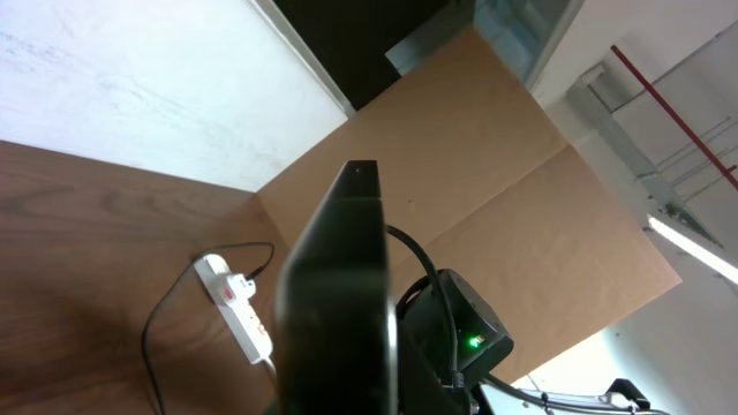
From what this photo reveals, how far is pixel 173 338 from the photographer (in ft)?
1.71

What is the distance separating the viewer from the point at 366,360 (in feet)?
0.17

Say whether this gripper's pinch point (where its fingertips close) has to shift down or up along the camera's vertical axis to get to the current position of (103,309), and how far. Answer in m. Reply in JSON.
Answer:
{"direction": "down", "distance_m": 0.090}

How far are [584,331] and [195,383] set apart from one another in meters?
0.86

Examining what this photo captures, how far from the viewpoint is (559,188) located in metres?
0.94

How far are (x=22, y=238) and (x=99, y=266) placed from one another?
0.09 meters

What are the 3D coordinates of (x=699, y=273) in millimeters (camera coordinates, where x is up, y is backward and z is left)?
(-574, -3237, -2858)

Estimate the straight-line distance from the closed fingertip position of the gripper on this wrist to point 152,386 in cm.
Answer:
47.7

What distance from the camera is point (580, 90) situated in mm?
3435

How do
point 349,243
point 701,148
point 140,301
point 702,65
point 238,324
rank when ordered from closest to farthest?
point 349,243
point 140,301
point 238,324
point 702,65
point 701,148

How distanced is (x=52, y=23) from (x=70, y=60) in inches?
2.06

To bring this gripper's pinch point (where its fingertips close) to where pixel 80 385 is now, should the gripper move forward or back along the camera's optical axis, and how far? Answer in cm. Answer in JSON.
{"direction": "forward", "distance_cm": 28.3}

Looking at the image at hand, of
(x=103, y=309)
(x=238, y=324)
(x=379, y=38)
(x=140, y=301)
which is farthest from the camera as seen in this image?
(x=379, y=38)

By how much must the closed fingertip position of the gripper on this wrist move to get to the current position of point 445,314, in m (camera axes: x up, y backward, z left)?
(-0.033, -0.141, -0.048)

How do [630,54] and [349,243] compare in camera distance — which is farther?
[630,54]

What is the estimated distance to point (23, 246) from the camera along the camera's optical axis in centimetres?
41.7

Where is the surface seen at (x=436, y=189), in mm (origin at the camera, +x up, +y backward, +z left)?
(49, -1003, -172)

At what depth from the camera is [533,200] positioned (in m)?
0.95

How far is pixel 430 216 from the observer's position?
1001 millimetres

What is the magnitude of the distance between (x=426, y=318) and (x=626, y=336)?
3.96 metres

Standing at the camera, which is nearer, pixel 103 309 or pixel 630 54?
pixel 103 309

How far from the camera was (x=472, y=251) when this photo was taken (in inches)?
38.28

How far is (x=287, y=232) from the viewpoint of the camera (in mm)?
1087

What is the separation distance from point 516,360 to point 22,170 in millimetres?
1017

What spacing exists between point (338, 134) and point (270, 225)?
32.6 cm

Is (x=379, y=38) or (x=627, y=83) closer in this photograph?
(x=379, y=38)

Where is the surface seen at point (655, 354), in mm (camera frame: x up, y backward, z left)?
(-1287, -3258, -2492)
